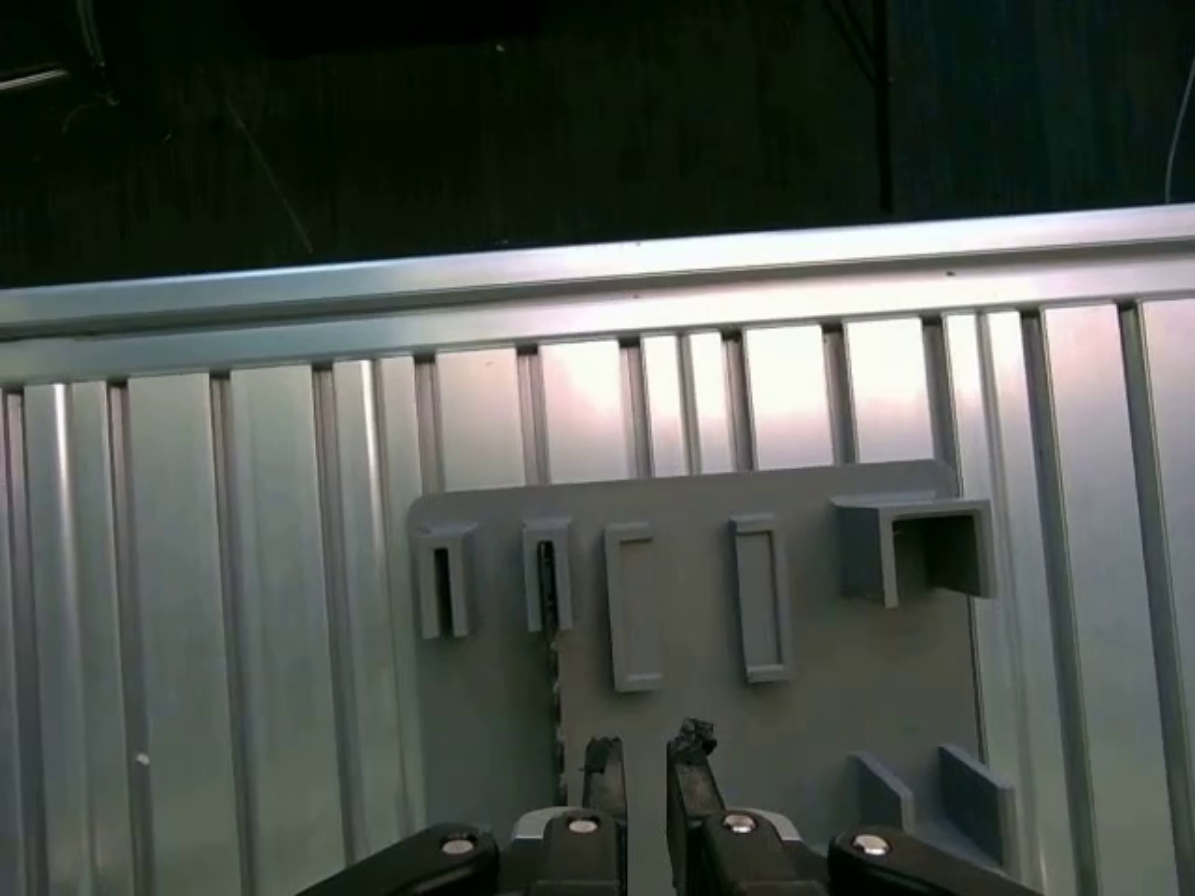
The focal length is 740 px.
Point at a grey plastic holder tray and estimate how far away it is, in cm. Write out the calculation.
Position in the image: (787, 607)
Edges: (422, 700), (972, 664)
Size in the image = √((972 − 422)² + (700 − 664)²) = 551 px
True size ≈ 20.6 cm
Depth = focal length × true size ÷ size in the image = 740 × 20.6 ÷ 551 = 27.7 cm
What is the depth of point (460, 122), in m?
1.12
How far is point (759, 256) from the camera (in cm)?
28.7
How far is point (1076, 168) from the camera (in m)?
1.15
